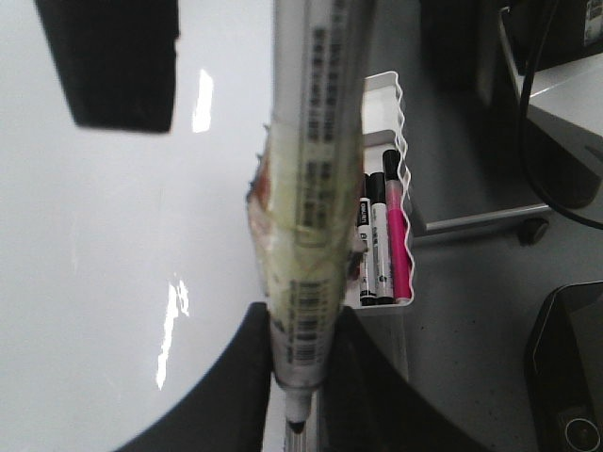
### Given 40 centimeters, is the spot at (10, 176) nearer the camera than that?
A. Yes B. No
A

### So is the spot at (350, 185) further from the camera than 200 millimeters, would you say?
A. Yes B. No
B

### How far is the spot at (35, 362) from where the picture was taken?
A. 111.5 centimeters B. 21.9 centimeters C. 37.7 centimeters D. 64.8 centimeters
B

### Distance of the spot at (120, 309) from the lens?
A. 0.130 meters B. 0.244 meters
B

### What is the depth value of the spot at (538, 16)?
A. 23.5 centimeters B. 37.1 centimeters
B

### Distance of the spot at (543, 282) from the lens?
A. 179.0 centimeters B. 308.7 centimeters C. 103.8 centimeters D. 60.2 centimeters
C

